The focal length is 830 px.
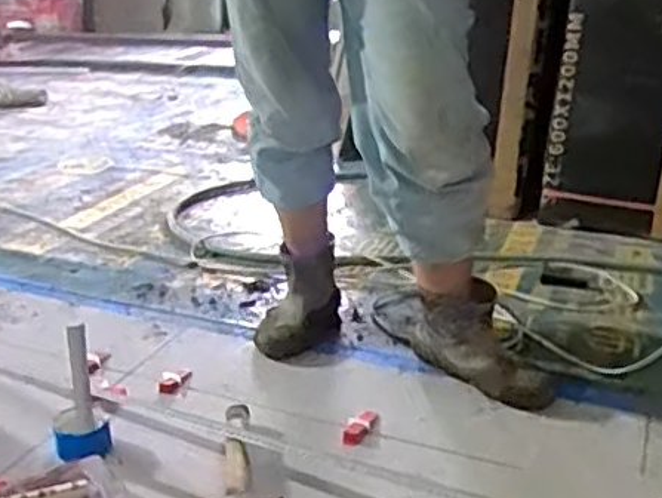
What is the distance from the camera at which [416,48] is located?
1110 mm

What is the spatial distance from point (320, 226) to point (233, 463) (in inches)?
20.39

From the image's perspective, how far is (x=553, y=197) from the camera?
1.917 metres

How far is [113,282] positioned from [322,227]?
1.399 ft

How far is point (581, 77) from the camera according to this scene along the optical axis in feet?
6.496

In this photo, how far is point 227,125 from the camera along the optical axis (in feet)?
9.054

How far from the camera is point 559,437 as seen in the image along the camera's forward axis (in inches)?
44.25

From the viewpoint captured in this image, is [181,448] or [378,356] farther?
[378,356]

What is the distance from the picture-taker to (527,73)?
190.8 centimetres

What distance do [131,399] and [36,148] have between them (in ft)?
4.653

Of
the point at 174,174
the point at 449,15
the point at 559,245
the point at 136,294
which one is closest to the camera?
the point at 449,15

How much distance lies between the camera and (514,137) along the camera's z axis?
189.1cm

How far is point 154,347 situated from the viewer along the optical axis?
1352 mm

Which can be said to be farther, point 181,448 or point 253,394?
point 253,394

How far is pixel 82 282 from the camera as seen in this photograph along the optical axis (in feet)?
5.173

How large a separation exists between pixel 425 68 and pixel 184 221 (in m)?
0.944

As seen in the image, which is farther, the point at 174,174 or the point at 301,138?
the point at 174,174

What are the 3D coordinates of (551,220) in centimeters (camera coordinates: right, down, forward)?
(50.0, -6.5, 192.1)

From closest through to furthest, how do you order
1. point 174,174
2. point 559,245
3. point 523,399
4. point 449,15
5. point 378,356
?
point 449,15 < point 523,399 < point 378,356 < point 559,245 < point 174,174

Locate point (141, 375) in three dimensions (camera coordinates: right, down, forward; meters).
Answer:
(-0.291, 0.195, 1.255)

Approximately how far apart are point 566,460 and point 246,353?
0.523m

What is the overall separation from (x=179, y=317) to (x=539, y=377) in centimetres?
62.9

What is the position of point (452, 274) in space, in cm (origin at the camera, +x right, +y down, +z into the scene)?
(17.8, 3.8, 122.9)
